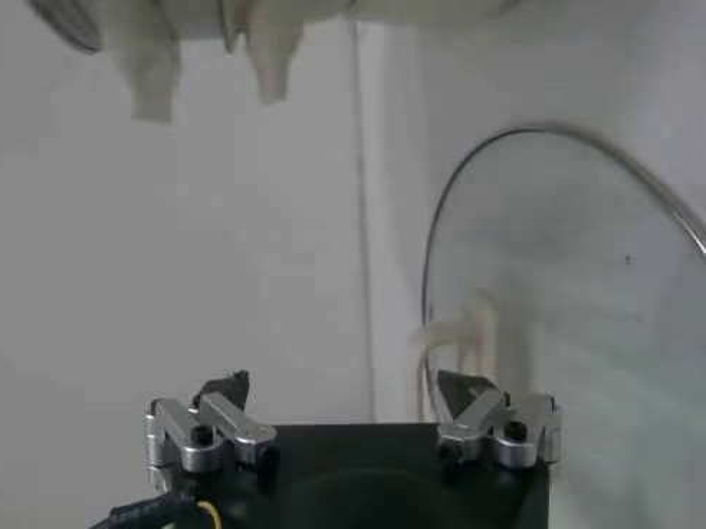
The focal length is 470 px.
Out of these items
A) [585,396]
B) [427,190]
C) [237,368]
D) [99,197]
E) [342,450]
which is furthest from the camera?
[237,368]

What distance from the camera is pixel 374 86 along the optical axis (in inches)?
19.52

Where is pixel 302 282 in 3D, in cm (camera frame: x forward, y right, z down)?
(59.0, -6.4, 2.3)

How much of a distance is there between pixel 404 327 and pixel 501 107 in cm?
26.3

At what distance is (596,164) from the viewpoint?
20.7 centimetres

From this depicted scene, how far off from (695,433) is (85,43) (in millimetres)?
295

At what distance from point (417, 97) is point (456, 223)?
12.0 centimetres

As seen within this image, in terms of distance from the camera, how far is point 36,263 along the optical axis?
0.515 m

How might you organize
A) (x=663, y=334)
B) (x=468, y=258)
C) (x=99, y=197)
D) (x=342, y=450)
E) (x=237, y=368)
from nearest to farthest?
(x=342, y=450) < (x=663, y=334) < (x=468, y=258) < (x=99, y=197) < (x=237, y=368)

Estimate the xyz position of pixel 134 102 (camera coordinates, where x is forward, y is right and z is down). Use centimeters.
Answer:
(18.7, -9.0, -6.6)

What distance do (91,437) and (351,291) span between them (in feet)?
1.244

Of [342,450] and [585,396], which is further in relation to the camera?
[585,396]

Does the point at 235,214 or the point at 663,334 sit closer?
the point at 663,334

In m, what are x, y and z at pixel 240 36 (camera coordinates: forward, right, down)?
(0.208, -0.050, -0.101)

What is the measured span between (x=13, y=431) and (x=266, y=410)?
0.312m

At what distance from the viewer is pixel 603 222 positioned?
0.206 meters

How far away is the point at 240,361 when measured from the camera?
1.946ft

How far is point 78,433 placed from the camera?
1.854 ft

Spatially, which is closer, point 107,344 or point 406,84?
point 406,84

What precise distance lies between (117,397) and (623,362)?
56.1cm

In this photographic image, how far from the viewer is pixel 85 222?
519mm

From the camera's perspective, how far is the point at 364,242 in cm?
59.7

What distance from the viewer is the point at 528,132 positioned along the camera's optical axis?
25.0 centimetres
